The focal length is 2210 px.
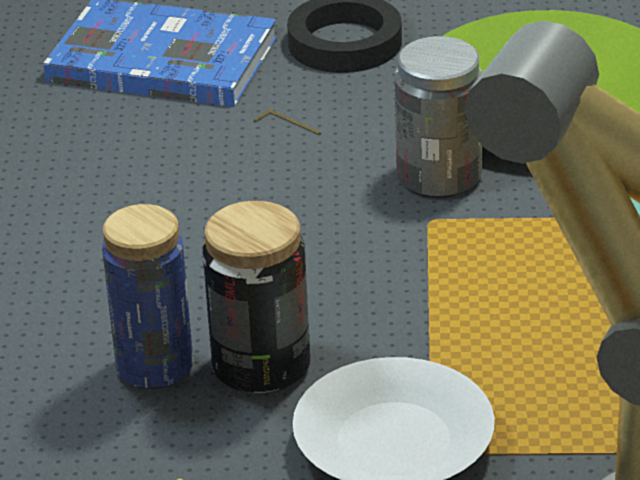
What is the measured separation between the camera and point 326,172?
6.445 feet

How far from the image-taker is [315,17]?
2158 millimetres

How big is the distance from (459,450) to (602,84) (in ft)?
1.78

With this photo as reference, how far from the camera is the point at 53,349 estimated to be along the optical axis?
1.77 meters

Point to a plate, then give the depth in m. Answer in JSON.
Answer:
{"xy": [393, 421], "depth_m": 1.677}

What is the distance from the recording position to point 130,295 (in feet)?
5.47

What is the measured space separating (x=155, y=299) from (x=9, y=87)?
501 millimetres

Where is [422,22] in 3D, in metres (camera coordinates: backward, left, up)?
(-2.173, -0.101, 0.214)

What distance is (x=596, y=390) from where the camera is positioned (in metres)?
1.70

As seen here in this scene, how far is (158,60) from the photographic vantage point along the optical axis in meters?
2.09

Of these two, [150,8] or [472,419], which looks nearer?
[472,419]

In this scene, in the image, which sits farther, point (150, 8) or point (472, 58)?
point (150, 8)

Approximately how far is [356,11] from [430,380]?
576 millimetres

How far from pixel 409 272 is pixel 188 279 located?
184mm

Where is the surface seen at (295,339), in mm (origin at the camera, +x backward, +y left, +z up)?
(-1696, 19, -76)

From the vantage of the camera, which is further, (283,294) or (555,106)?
(283,294)

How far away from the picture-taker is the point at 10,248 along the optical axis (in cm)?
188.8

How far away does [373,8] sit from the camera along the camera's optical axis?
7.059 ft
